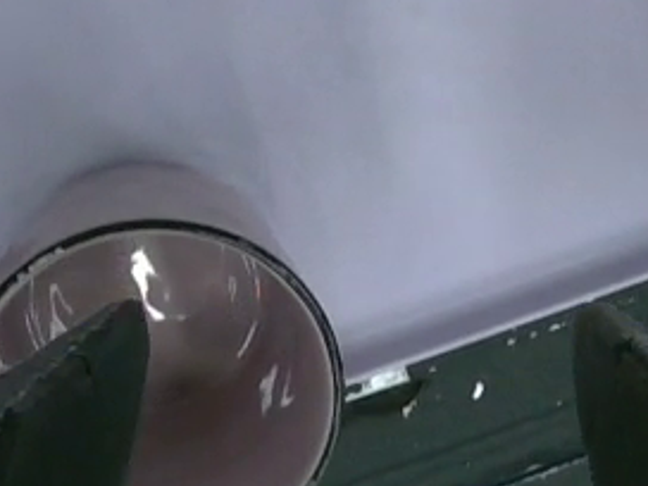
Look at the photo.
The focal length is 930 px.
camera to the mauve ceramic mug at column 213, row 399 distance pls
0.290 m
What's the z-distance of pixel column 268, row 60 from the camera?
0.284 m
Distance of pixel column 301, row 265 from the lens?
0.304 m
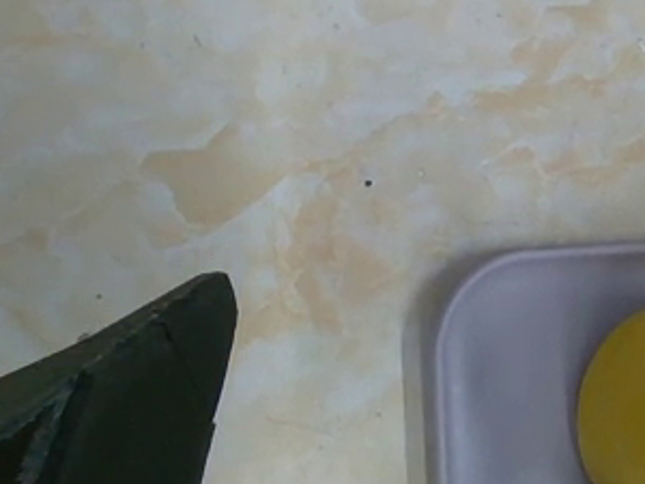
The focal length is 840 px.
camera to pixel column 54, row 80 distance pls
0.270 m
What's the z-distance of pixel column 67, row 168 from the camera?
0.270 m
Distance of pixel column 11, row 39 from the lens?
0.268 m
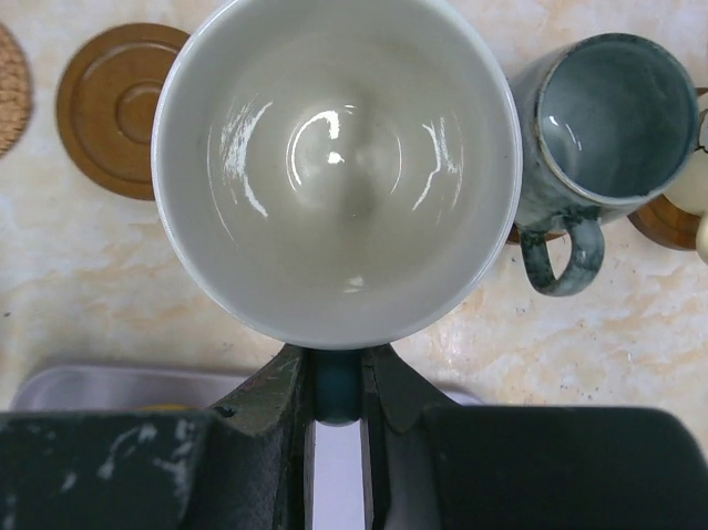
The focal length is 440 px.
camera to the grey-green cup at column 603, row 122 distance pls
0.259 m
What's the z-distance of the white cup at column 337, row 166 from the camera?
0.139 m
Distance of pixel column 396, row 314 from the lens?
0.111 m
